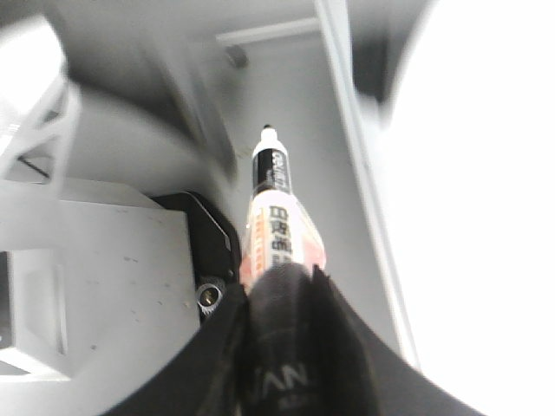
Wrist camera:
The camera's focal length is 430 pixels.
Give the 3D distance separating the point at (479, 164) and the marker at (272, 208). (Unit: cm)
It comes to 24.0 centimetres.
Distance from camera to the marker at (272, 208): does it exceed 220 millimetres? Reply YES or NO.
NO
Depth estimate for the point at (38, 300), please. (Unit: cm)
48.2 centimetres or so.
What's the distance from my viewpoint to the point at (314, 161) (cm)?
The depth is 114.4 centimetres.
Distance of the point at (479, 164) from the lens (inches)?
Looks like 12.6 inches.
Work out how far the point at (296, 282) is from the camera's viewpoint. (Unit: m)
Close to 0.111 metres.
